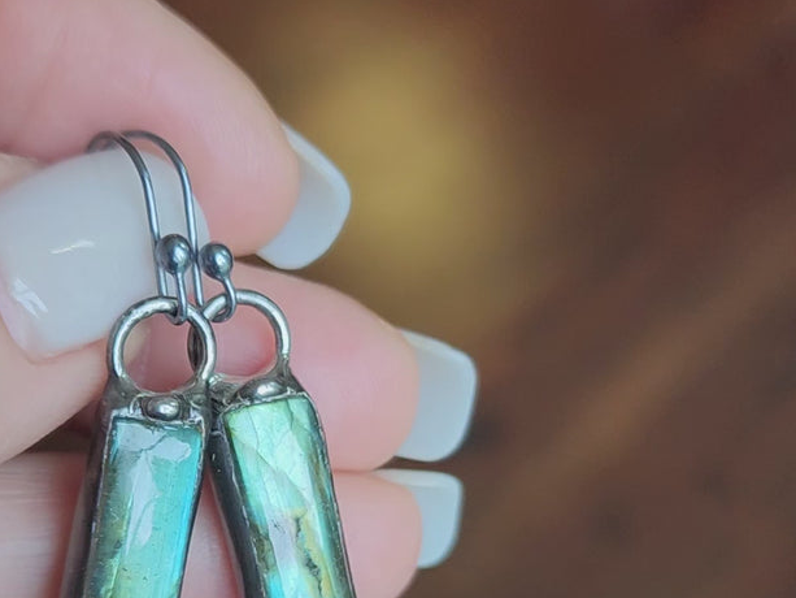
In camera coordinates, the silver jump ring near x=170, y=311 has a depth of 13.9 centimetres.
